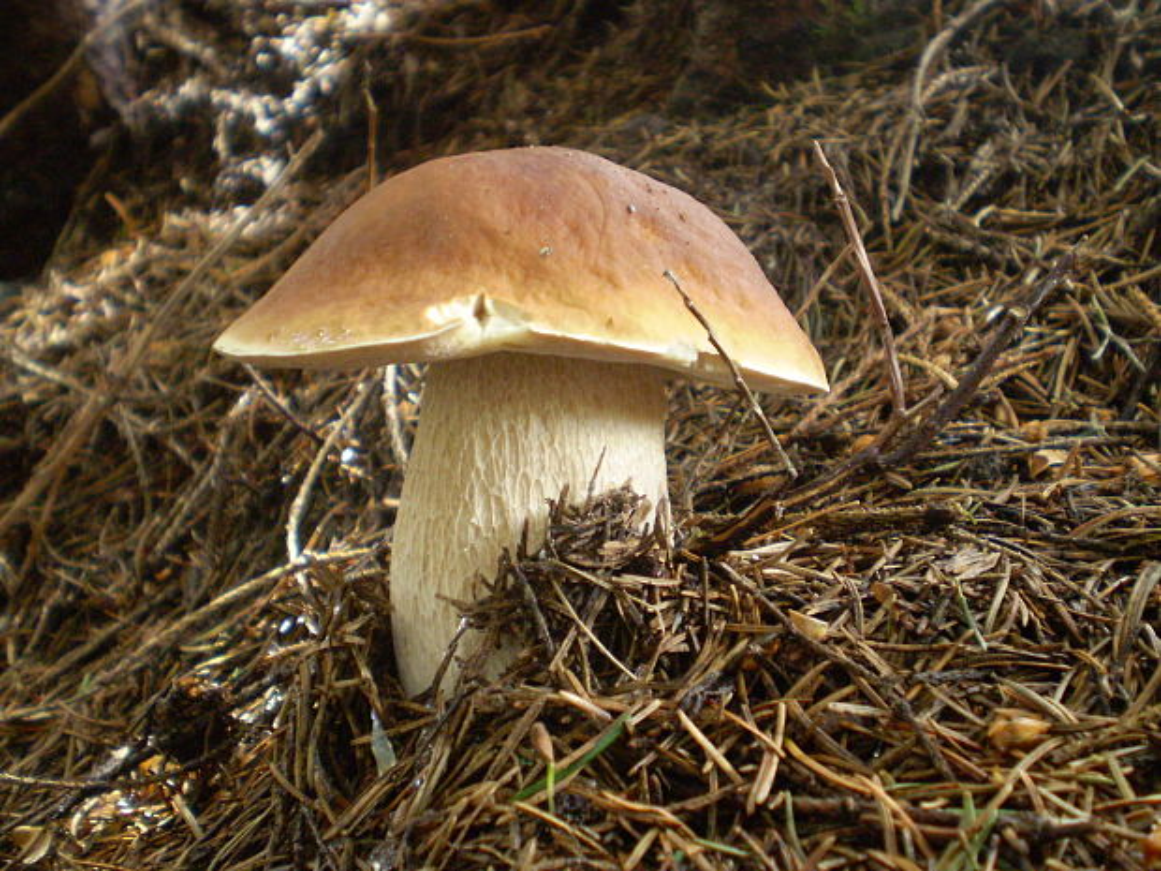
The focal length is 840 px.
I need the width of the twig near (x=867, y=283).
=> 0.3 centimeters.
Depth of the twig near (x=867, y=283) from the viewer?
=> 16.9 centimeters.
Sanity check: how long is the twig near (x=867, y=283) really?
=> 5.9 centimeters.
